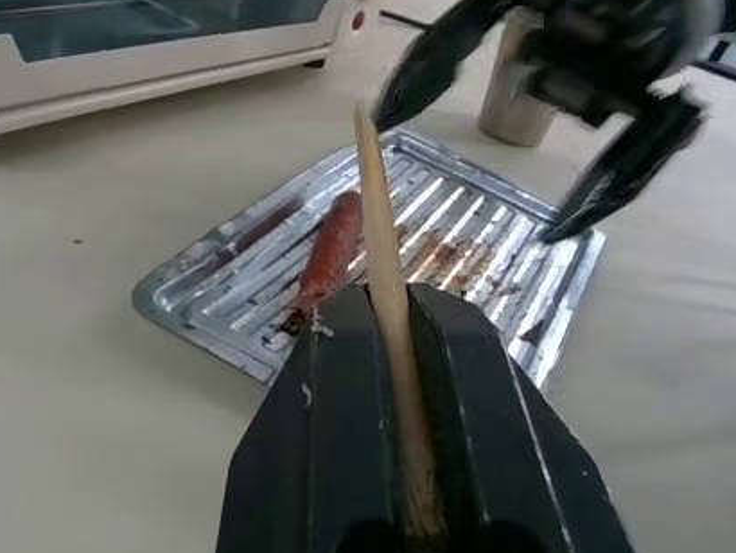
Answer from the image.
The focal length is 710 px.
- Of pixel (282,325) and pixel (665,318), is the latter farther from the camera? (yes/no)
- Yes.
- distance camera pixel (401,376)
Measure in millimeters.
- That's 78 mm.
- Please compute the straight-line distance between pixel (453,489) and pixel (155,333). Measure in millimeters.
- 190 mm
- Where along the depth axis is pixel (654,42), counting from the camera? Measure in millimeters.
- Roughly 246 mm.
- Camera distance of pixel (453,489)? Measure in millimeters.
- Its depth is about 65 mm.
- If I'm looking through this camera, how far away is pixel (537,397)? Measure in millimeters.
- Its depth is about 71 mm.
- Distance of pixel (155,333) from the lens? Measure in millimeters.
- Pixel (155,333) sits about 237 mm away.
- Find the real distance, not the image one, between pixel (654,42) and pixel (665,318). Measure in millimeters.
- Estimated: 139 mm.
